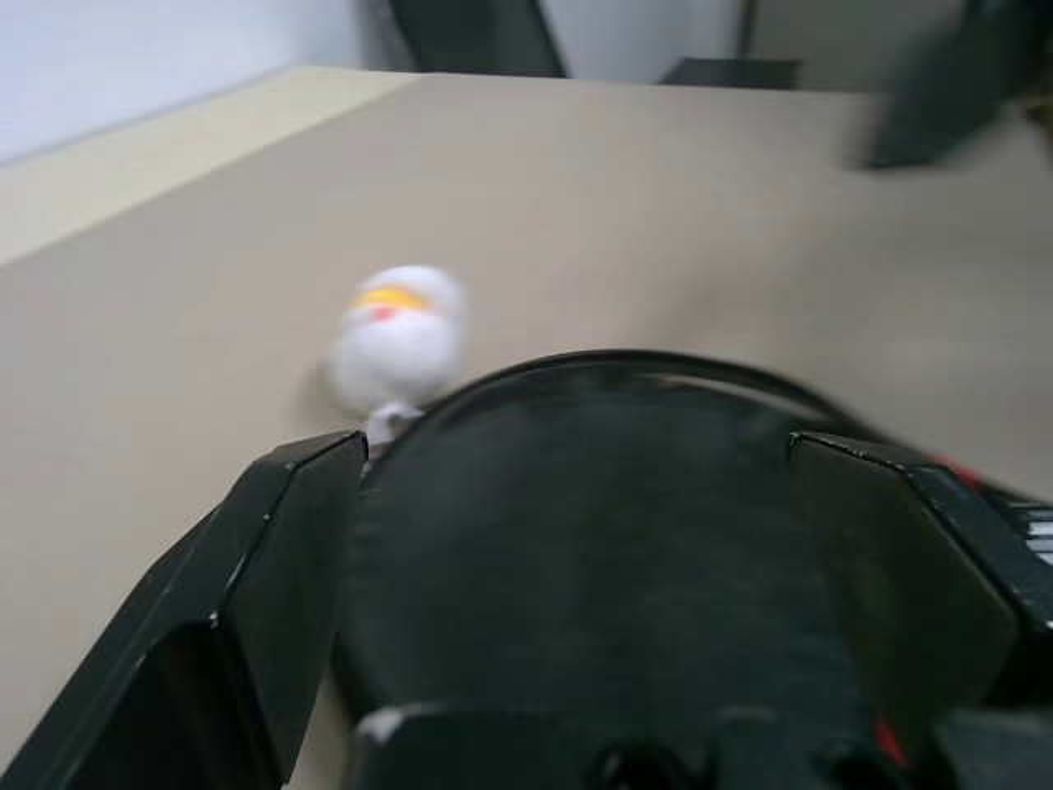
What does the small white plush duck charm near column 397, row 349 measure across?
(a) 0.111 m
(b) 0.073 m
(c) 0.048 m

(c) 0.048 m

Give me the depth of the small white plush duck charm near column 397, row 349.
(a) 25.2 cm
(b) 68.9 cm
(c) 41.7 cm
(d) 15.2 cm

(a) 25.2 cm

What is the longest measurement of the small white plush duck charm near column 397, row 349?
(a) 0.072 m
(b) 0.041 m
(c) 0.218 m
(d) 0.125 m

(a) 0.072 m

